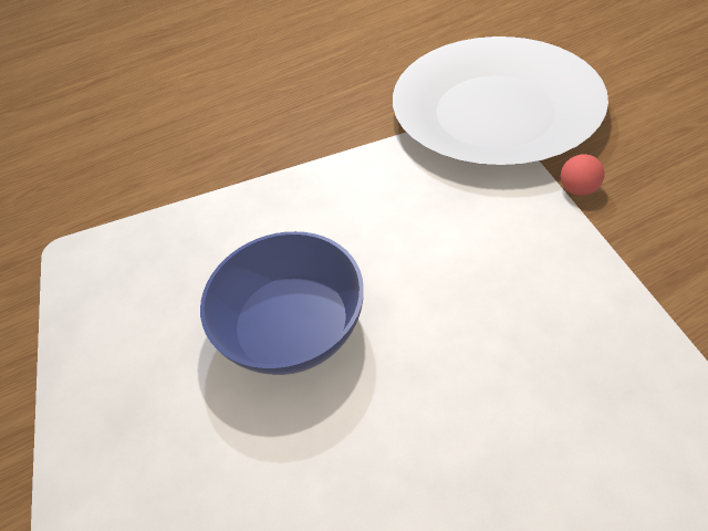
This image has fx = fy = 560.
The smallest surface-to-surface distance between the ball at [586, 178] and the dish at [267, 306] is 19.3cm.
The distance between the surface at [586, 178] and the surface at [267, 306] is 27.2cm.
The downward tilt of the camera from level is 52°.
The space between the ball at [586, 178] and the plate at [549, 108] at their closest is 0.9cm.
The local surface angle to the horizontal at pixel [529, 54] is 27°.
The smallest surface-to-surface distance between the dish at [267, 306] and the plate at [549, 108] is 14.1cm.
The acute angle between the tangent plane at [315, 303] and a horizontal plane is 0°.
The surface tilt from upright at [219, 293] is 18°.
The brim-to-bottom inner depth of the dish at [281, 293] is 3.4cm.
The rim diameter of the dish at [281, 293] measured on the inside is 10.9cm.
